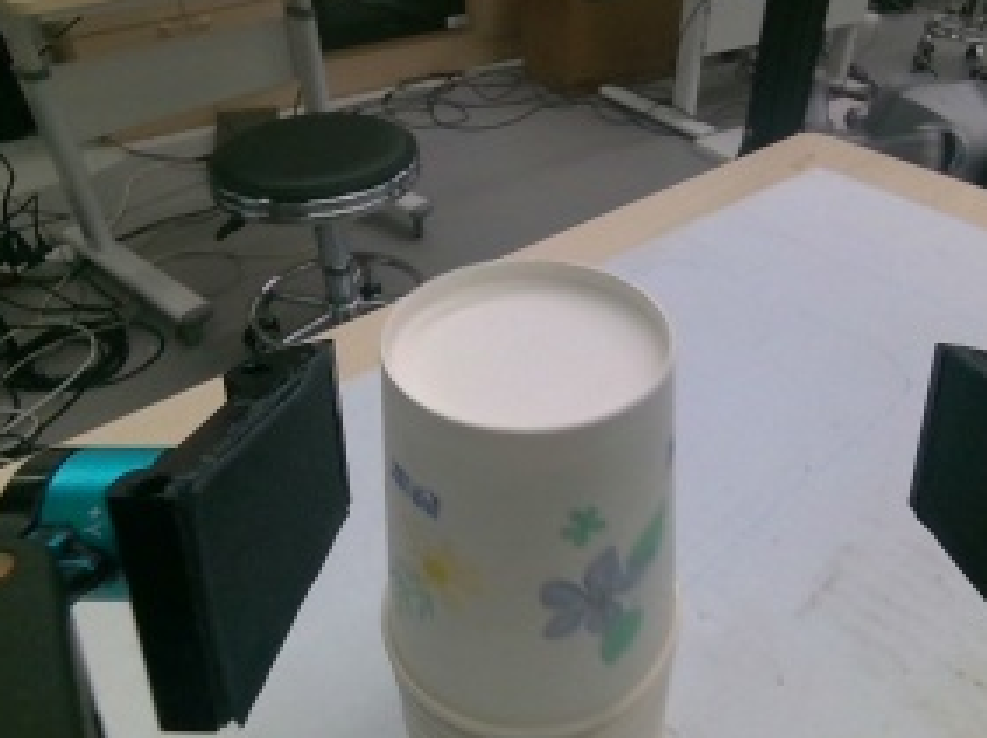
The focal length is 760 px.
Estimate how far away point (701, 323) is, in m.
0.453
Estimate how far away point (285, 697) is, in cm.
26.9
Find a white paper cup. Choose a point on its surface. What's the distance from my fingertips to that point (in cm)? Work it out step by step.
Where the fingertips would meet: pixel (628, 427), depth ~ 11.4 cm
White paper cup: pixel (530, 603), depth ~ 13.8 cm
Ahead = object depth - fingertip depth = 13.8 - 11.4 = 2.4 cm
Right of the fingertips ~ -1.6 cm
Down from the fingertips ~ 3.4 cm
Total distance = sqrt(ahead**2 + right**2 + down**2) = sqrt(2.4**2 + (-1.6)**2 + 3.4**2) = 4.5 cm
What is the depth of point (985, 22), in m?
3.230
